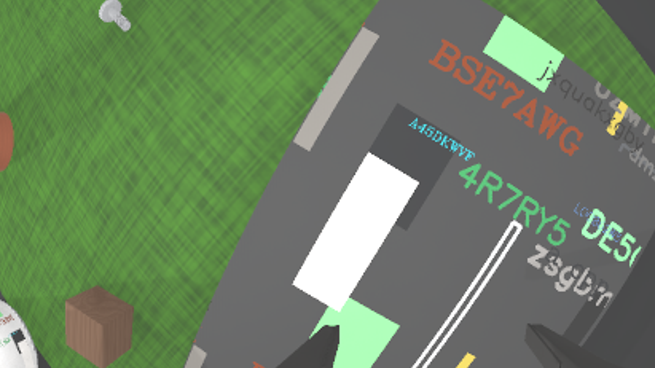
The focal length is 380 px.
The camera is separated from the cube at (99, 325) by 17 cm.
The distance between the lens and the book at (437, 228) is 14 cm.
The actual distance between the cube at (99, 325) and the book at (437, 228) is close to 18 cm.
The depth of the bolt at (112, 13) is 18 cm.
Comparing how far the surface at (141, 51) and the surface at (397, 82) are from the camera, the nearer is the surface at (397, 82).
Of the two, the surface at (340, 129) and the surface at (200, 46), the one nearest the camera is the surface at (340, 129).
